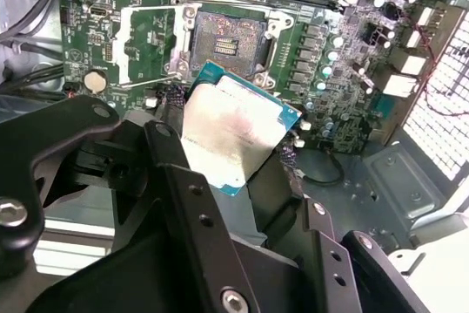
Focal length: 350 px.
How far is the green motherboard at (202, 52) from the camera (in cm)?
30.6
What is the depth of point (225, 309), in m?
0.060
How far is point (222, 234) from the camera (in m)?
0.077
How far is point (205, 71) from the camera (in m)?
0.136
